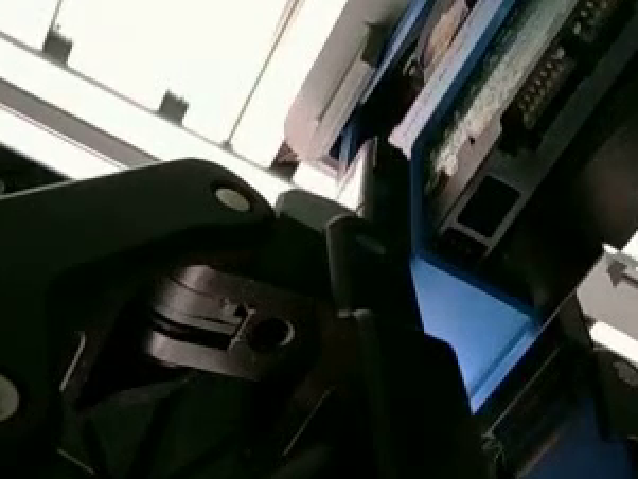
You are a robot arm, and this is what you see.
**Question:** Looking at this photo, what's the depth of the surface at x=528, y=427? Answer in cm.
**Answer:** Roughly 12.6cm

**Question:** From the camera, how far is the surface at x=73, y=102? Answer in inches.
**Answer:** Roughly 11.2in

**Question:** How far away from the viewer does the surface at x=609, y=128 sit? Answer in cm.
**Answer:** Roughly 11.1cm

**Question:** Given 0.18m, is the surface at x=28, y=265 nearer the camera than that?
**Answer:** Yes

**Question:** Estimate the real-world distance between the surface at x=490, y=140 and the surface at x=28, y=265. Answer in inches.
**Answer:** Roughly 2.6in

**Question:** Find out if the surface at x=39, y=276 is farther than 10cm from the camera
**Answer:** No

